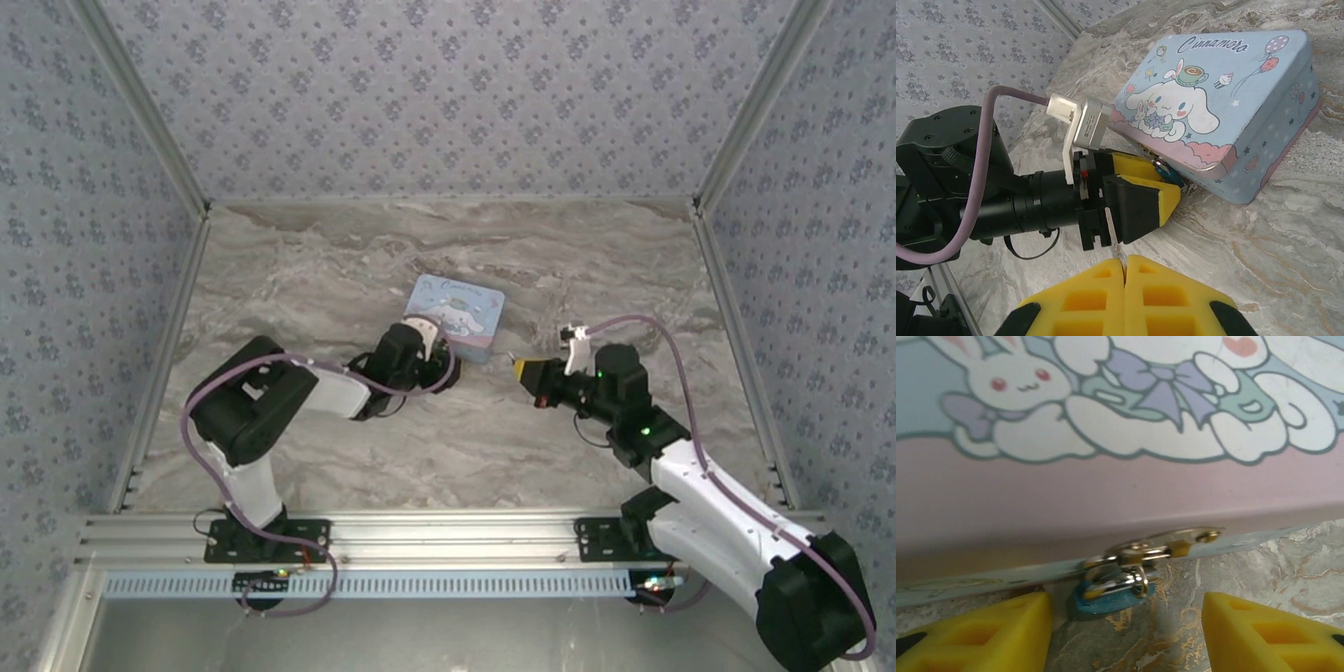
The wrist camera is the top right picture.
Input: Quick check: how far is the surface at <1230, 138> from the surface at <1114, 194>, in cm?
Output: 9.4 cm
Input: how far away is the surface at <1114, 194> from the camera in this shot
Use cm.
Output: 21.4 cm
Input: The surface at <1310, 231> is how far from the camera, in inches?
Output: 7.8 in
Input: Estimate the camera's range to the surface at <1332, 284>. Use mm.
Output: 177 mm
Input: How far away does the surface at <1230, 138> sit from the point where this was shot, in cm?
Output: 17.8 cm
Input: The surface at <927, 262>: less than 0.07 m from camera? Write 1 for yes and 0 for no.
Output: 0
